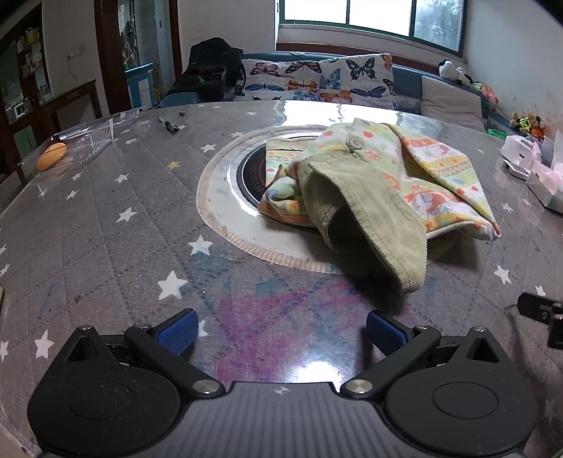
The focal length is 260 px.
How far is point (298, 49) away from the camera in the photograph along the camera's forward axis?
1.793 metres

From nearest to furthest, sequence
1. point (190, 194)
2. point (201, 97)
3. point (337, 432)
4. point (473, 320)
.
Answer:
point (337, 432)
point (473, 320)
point (190, 194)
point (201, 97)

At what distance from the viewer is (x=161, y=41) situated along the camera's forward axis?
2.794m

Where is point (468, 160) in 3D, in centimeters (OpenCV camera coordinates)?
(22.5, -10.6, 24.8)

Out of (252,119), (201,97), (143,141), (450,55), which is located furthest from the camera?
(450,55)

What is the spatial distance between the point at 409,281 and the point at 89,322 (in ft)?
0.759

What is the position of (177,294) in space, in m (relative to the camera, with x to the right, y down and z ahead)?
(-0.077, 0.034, 0.180)

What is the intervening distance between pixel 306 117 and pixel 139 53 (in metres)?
4.237

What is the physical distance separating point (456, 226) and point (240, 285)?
0.178 metres

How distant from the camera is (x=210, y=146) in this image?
0.358 m

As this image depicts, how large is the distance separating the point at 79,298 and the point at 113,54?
2758 millimetres

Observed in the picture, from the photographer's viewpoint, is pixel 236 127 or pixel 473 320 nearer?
pixel 473 320

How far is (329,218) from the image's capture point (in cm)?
18.1

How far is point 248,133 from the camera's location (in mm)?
391

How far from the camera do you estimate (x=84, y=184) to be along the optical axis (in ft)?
0.988

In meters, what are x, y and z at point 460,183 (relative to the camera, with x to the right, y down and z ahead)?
(0.183, -0.066, 0.219)

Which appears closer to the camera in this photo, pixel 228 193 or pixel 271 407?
pixel 271 407

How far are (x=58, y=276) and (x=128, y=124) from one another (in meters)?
0.468

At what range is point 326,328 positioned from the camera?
6.50 inches

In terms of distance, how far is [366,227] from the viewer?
164mm

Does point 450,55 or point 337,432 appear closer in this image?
point 337,432

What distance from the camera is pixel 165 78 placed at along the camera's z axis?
318.0 centimetres

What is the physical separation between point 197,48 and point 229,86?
424mm
